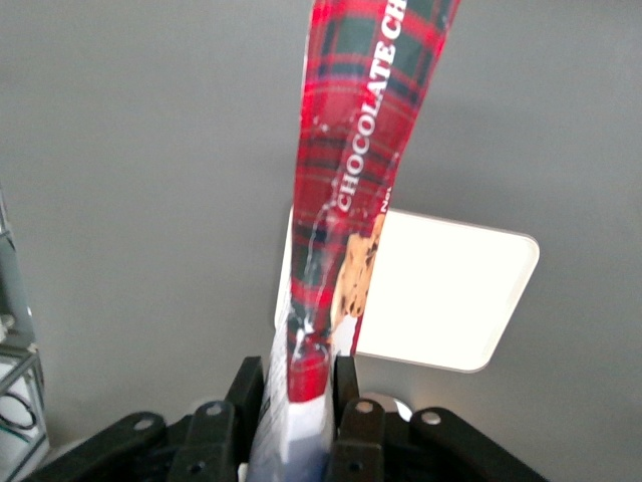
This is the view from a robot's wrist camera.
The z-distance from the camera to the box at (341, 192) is 106 mm.
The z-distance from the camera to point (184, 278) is 579 mm.
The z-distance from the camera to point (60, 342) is 633 mm.
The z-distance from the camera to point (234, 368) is 641 mm.
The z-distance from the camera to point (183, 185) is 521 mm.
